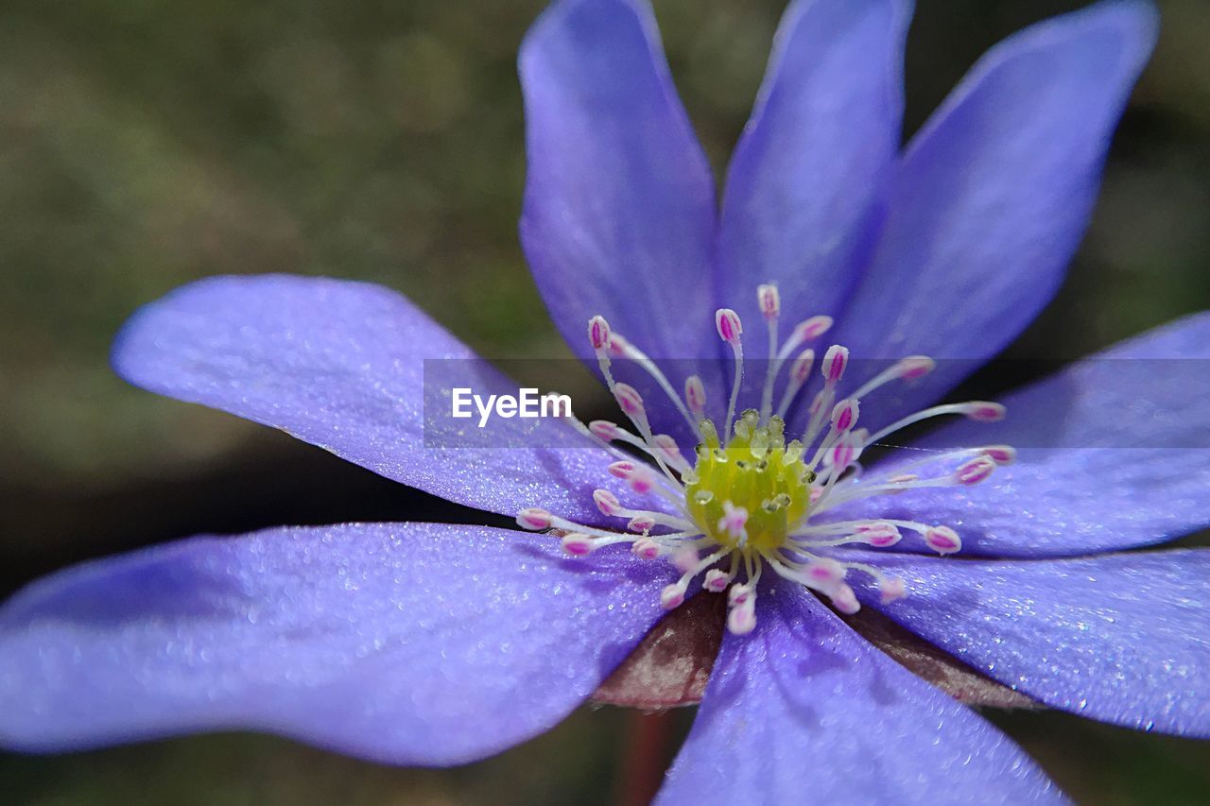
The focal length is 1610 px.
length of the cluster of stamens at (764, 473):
1.3 centimeters
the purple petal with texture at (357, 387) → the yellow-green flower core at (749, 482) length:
1.1 centimeters
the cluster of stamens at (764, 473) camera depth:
4.3 centimeters
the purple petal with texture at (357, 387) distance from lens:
4.2 centimeters
